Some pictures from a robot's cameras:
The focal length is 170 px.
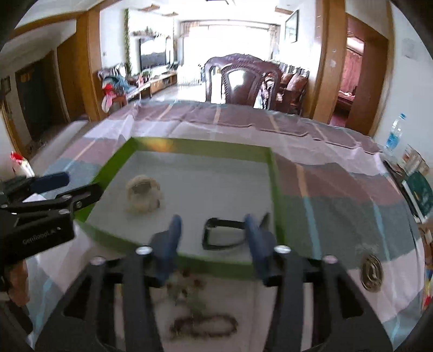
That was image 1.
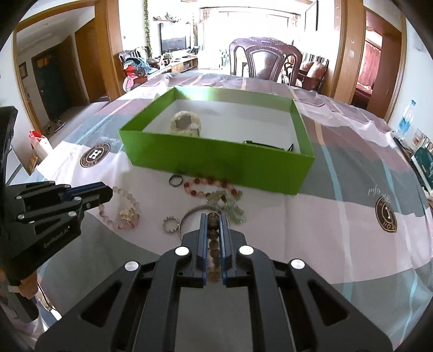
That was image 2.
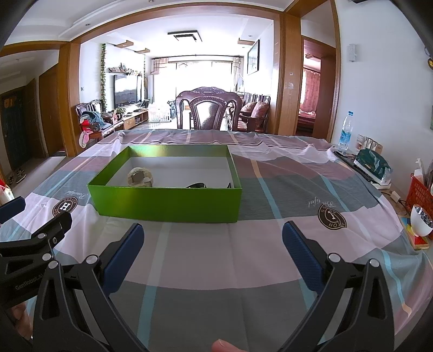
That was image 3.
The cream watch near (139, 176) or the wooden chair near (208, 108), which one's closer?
The cream watch

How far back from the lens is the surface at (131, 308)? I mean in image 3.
137 millimetres

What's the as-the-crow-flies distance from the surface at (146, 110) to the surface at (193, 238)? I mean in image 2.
264 millimetres

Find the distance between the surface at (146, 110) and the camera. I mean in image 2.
272 millimetres

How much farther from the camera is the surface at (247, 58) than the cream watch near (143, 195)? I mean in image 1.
476 millimetres

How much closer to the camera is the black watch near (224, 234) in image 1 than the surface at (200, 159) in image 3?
209 millimetres

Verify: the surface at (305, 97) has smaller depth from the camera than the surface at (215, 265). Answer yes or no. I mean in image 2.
No

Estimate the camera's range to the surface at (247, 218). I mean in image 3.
298 millimetres

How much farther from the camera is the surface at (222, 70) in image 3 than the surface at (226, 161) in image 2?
4629 millimetres

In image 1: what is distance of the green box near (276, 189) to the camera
215 millimetres

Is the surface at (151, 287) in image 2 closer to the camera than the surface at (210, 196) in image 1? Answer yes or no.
Yes

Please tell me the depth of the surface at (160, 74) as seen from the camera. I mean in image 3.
4838 millimetres

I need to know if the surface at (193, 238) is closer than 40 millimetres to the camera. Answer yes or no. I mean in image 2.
No

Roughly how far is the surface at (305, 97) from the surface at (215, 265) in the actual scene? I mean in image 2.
664 millimetres

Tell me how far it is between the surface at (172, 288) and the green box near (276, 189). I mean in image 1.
190 millimetres

